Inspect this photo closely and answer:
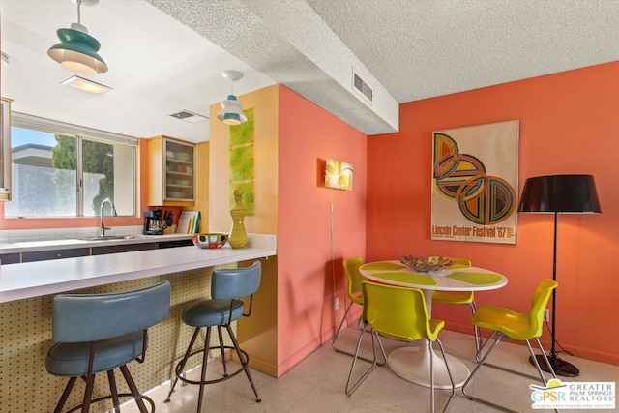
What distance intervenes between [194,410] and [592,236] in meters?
3.57

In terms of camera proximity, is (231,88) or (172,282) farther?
(231,88)

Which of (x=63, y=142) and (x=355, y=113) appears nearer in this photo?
(x=355, y=113)

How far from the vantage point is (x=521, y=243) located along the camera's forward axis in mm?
2811

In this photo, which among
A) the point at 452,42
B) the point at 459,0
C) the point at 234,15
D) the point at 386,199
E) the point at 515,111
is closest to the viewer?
the point at 234,15

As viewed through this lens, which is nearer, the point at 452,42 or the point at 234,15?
the point at 234,15

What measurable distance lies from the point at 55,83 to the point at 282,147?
7.13ft

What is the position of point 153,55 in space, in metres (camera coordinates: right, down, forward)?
(-1.19, -1.15, 2.13)

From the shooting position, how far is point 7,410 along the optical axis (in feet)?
4.56

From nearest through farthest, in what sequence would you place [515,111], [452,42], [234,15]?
[234,15], [452,42], [515,111]

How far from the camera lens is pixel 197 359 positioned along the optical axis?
2354mm

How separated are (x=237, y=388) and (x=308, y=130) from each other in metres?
2.22

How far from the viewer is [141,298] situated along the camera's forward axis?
50.3 inches

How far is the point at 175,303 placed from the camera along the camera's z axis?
6.97 ft

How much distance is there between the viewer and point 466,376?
2.20 metres

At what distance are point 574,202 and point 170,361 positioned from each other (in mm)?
3361

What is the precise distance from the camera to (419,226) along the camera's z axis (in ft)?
10.9

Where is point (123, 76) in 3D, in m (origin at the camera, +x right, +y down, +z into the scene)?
(-1.63, -1.13, 2.44)

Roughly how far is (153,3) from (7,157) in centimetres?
266

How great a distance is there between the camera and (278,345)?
7.46ft

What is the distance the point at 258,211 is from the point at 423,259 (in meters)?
1.63

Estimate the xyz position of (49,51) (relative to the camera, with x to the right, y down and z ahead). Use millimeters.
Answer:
(-1306, -778, 1404)

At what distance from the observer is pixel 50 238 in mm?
3451
